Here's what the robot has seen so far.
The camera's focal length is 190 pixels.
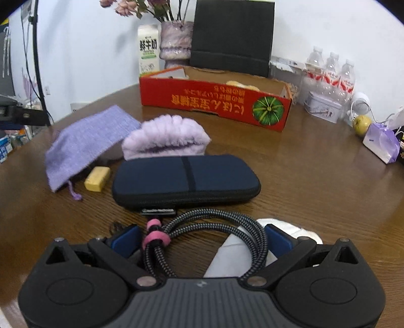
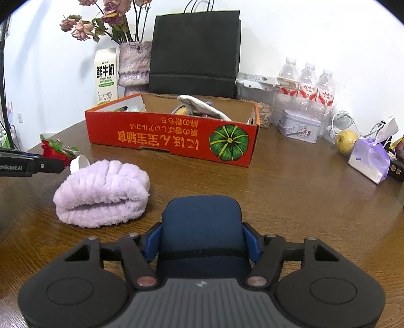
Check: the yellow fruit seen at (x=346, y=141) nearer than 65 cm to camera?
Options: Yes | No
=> Yes
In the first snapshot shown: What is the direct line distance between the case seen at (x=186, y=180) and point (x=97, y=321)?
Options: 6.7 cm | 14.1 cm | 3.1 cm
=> 14.1 cm
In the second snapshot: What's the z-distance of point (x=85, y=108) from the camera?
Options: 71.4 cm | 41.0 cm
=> 71.4 cm
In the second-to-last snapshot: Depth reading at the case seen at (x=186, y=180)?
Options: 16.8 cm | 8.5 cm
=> 16.8 cm
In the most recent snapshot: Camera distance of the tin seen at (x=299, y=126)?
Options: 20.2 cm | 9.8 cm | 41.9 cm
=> 41.9 cm
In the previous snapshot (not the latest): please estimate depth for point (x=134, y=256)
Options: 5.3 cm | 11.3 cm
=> 11.3 cm
